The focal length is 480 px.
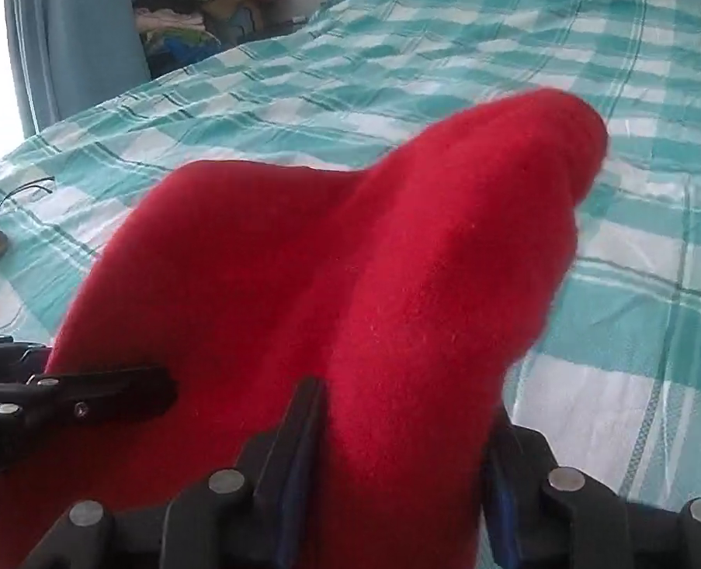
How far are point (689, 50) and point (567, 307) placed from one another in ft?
2.96

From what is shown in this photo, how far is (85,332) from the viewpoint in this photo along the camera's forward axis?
0.458ft

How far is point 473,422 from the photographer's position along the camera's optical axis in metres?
0.09

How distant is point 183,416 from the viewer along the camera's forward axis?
0.14 m

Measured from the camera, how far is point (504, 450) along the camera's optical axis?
85 mm

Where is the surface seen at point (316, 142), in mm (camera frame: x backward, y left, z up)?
(-581, 45, 178)

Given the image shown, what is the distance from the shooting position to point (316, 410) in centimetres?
10.0

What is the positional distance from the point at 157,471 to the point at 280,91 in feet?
2.60

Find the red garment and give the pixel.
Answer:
(357, 294)

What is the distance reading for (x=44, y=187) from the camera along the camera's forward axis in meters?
0.65

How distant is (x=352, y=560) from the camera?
8.0 centimetres

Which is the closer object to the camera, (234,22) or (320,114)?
(320,114)

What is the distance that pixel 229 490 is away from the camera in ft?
0.25

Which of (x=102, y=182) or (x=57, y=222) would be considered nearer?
(x=57, y=222)

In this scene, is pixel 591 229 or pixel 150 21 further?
pixel 150 21

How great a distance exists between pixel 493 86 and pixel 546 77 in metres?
0.14

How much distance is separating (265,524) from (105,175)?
2.285 feet

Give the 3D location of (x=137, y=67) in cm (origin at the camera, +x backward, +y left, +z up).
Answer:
(-160.7, 85.7, 83.8)
